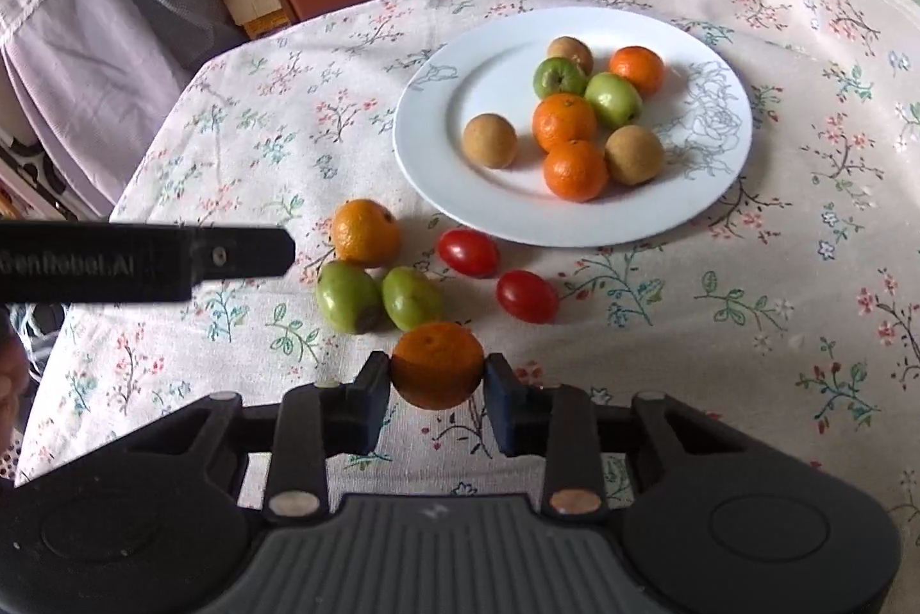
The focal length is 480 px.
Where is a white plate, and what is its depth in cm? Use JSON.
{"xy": [698, 113], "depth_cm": 22.2}
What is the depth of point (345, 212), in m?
0.222
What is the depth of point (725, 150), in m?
0.200
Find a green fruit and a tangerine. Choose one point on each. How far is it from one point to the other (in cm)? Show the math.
Green fruit: at (349, 305), depth ~ 20.0 cm
Tangerine: at (574, 165), depth ~ 20.1 cm
Gap across the image ~ 11.4 cm
Depth gap = 20.1 - 20.0 = 0.1 cm
Distance = sqrt(gap across the image**2 + depth gap**2) = sqrt(11.4**2 + 0.1**2) = 11.4 cm
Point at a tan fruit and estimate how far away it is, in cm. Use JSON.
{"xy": [634, 154], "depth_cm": 19.7}
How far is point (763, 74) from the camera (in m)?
0.237
